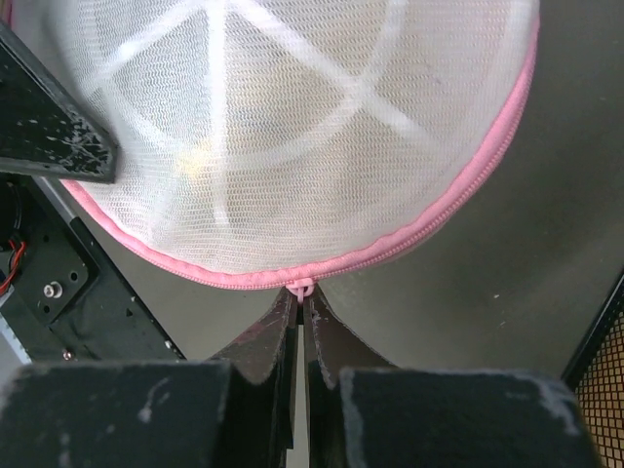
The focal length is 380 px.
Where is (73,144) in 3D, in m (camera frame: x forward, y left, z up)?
(0.110, 0.069, 0.027)

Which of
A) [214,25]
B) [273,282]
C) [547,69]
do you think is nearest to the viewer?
[214,25]

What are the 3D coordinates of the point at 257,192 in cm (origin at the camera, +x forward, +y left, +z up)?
(10.5, 1.5, 1.2)

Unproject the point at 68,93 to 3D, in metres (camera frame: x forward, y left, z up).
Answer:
(0.109, 0.070, 0.041)

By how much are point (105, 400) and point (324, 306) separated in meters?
0.085

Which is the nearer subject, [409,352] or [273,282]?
[273,282]

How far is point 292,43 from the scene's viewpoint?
0.299ft

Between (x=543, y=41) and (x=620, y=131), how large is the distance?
6.2 centimetres

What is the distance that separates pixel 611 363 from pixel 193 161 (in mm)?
221

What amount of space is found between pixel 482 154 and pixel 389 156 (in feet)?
0.078

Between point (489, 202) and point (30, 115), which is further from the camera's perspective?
point (489, 202)

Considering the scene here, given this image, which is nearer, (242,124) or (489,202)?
(242,124)

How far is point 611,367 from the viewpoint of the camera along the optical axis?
191 mm

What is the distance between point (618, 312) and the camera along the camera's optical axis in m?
0.196

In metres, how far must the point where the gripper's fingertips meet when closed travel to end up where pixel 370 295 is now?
0.100

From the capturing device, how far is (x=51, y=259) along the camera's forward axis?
0.301 meters

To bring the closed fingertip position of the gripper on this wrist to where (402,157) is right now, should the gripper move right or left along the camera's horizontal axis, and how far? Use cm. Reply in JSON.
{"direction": "right", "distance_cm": 2.7}

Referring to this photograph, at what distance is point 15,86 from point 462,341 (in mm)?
233

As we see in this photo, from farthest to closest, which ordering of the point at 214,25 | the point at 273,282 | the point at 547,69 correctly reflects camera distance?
the point at 547,69 > the point at 273,282 > the point at 214,25

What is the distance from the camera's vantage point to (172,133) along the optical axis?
0.104m

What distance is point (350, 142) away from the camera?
9.8 cm

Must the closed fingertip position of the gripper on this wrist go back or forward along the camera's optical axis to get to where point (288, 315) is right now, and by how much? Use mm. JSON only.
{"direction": "back", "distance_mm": 45}

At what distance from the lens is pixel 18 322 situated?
32.0 cm

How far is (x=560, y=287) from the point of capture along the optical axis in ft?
0.684

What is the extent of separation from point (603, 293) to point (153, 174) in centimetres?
22.8

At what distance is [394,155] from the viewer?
97 mm

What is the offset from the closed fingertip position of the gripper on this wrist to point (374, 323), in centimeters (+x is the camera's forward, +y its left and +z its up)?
(9.0, -4.3, -3.4)
